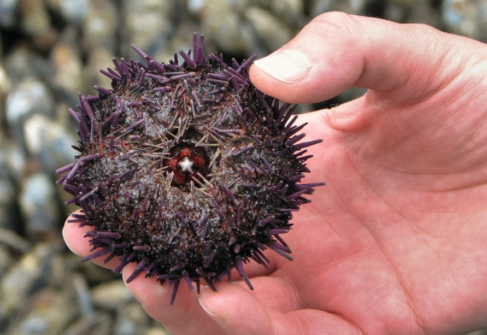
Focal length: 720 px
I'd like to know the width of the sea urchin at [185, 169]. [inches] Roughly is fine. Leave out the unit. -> 3
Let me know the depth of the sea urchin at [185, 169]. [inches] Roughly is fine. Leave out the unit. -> 8
